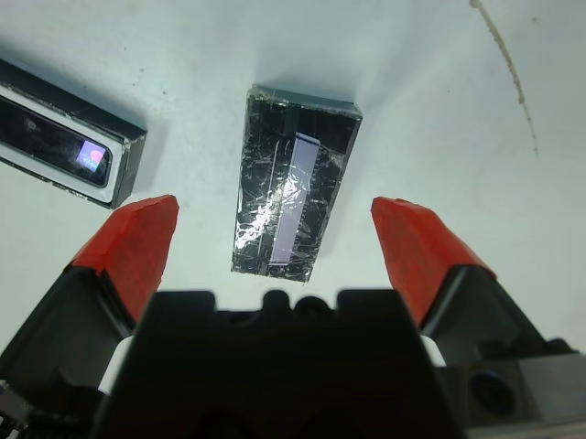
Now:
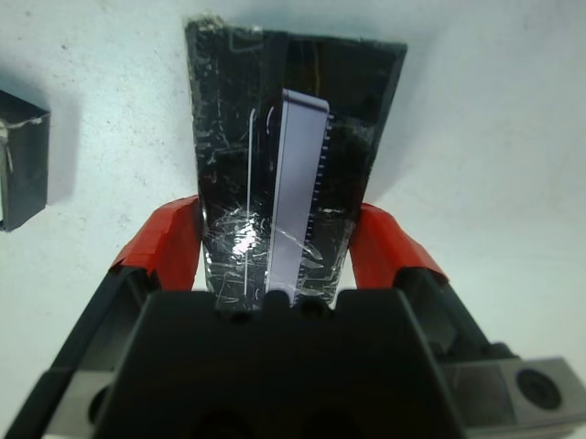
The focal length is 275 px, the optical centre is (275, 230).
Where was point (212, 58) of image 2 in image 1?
[260, 113]
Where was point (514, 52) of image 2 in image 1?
[440, 108]
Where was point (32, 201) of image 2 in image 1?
[128, 189]
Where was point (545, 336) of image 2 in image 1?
hidden
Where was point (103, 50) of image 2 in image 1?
[190, 97]
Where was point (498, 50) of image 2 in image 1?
[430, 107]
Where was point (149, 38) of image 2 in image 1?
[221, 92]
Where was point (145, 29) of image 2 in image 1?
[218, 87]
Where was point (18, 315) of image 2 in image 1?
hidden
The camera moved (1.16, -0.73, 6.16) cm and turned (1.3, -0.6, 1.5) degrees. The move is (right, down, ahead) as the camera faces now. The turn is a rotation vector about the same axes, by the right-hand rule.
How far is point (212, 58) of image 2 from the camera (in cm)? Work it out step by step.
In image 1: (260, 113)
Lens distortion: small
With the camera's turn undone = (260, 113) rotated by (-1.3, 0.6, -1.5) degrees = (260, 121)
Parallax in y = 121 − 58 = 63 px
Pixels from centre = 121 − 230 = -109 px
Depth = (focal length × move down − pixels from centre × move ahead) / parallax = (275 × (-0.73) − (-109) × 6.16) / 63 = (-200.75 − (-671.44)) / 63 = 470.69 / 63 = 7.5 cm
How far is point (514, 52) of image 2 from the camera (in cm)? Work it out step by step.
In image 1: (440, 108)
Lens distortion: too large to triangulate
Depth ≈ 8.4 cm
